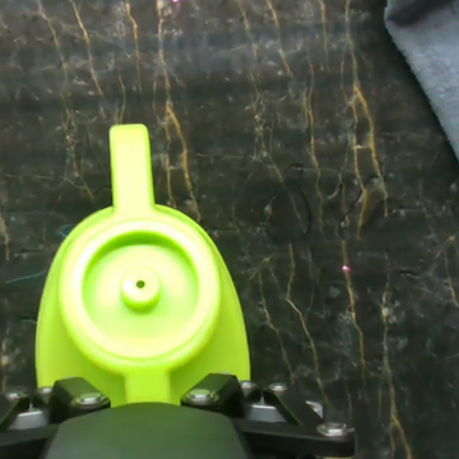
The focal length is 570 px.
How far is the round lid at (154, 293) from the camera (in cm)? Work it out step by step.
Real span ≈ 7.6 cm
Edge pixels: (63, 305), (218, 285)
Span in pixels = √((218 − 63)² + (305 − 285)²) = 156 px
Depth = focal length × real span ÷ span in pixels = 570 × 7.6 ÷ 156 = 27.8 cm
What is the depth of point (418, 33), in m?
0.445
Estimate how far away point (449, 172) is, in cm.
45.8
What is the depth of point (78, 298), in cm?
27.5
